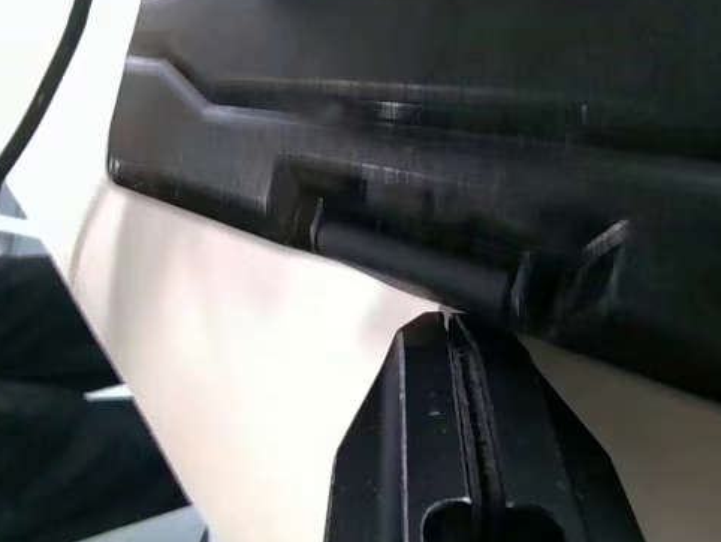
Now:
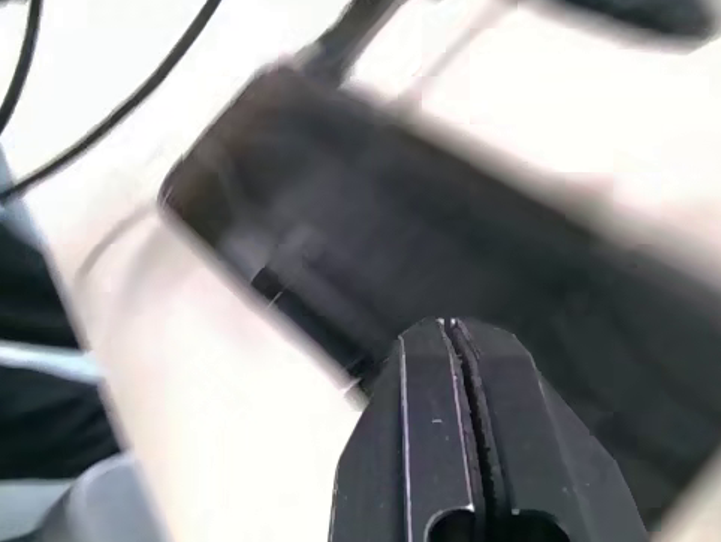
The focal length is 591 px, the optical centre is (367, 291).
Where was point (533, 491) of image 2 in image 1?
on the gripper
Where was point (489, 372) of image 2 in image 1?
on the gripper
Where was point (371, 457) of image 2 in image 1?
on the gripper
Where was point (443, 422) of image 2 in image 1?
on the gripper
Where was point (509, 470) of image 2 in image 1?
on the gripper
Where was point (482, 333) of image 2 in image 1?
on the gripper
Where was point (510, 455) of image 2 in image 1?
on the gripper
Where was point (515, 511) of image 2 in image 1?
on the gripper
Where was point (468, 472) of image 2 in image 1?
on the gripper
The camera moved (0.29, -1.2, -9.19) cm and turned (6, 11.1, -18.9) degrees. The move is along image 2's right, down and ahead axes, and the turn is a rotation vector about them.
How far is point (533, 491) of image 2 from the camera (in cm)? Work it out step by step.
In image 1: it moves with the camera, so can't triangulate
Depth ~ 5.9 cm
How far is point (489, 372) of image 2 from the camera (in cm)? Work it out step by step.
In image 1: it moves with the camera, so can't triangulate
Depth ~ 7.4 cm
